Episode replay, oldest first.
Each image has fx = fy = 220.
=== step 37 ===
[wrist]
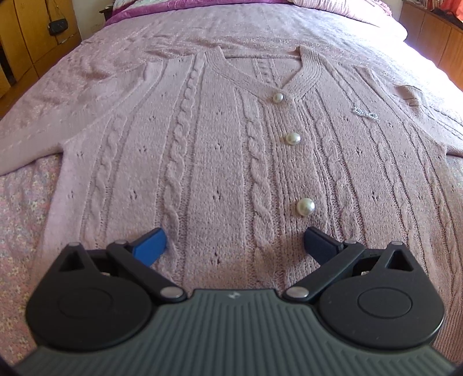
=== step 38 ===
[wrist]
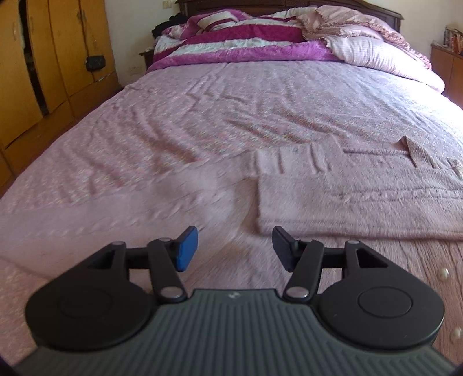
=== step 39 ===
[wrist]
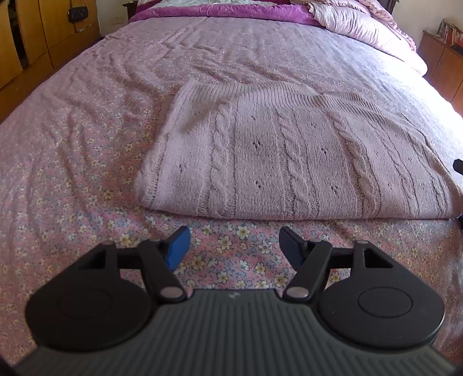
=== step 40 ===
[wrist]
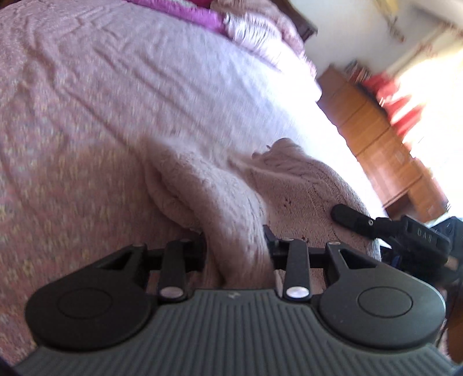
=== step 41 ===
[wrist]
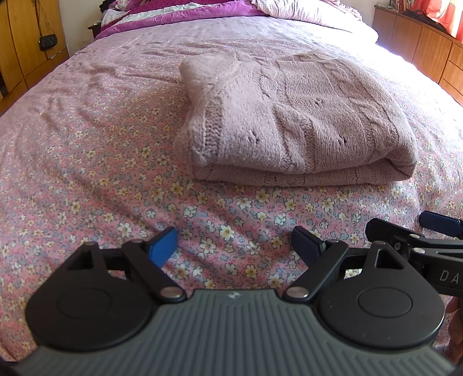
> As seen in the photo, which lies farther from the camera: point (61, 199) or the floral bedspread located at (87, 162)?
The floral bedspread located at (87, 162)
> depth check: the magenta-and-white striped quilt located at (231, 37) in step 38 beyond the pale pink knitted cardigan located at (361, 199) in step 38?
Yep
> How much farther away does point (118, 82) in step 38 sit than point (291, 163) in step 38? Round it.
191 cm
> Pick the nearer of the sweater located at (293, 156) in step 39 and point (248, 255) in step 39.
Point (248, 255) in step 39
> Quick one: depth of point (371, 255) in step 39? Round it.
8 cm
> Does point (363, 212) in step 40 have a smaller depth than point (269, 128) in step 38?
Yep
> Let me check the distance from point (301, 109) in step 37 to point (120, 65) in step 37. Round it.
38 cm
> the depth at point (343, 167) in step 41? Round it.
14 cm
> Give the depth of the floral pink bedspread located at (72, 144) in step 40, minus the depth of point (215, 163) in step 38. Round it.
-10 cm
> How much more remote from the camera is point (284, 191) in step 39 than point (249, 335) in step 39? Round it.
15 cm
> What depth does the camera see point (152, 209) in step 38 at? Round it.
23 cm
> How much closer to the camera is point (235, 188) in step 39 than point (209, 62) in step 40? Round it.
39 cm
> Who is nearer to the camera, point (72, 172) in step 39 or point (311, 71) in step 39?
Point (72, 172) in step 39
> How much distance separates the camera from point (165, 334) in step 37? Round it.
4 cm
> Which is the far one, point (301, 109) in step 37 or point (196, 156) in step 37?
Point (301, 109) in step 37
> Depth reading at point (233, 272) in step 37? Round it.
13 cm
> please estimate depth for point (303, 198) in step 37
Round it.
16 cm
